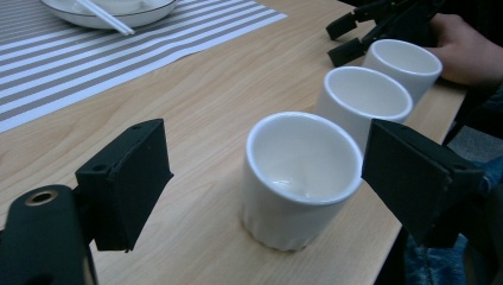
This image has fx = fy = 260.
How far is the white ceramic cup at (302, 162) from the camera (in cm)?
16.4
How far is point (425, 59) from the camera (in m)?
0.234
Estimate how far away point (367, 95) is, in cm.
20.7
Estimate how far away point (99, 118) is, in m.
0.235
